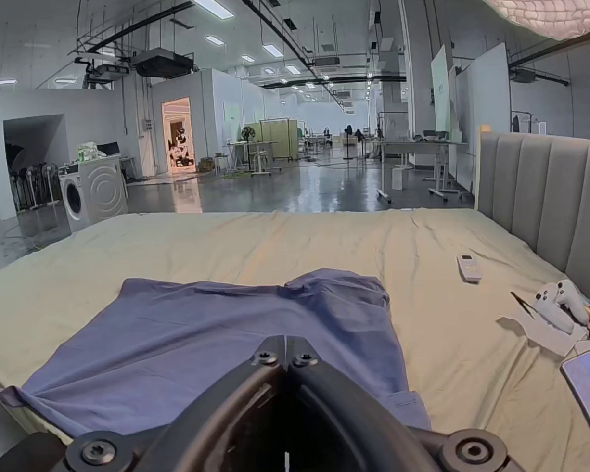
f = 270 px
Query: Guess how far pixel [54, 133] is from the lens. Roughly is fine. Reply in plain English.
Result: As far as I can tell, pixel [54, 133] is 17 feet from the camera.
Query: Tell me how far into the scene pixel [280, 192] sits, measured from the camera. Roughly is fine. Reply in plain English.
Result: The distance from the camera to pixel [280, 192] comes out to 14 feet.
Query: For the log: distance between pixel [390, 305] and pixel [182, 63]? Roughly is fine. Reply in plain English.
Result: Between pixel [390, 305] and pixel [182, 63], the distance is 27 feet.
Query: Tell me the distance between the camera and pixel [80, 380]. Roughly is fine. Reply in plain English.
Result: In this image, the depth of pixel [80, 380] is roughly 1 foot.
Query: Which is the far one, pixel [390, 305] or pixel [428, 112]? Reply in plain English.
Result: Depth comparison of pixel [390, 305] and pixel [428, 112]: the farther is pixel [428, 112].
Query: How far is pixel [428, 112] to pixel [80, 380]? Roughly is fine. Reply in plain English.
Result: Taking depth into account, pixel [428, 112] and pixel [80, 380] are 22 feet apart.
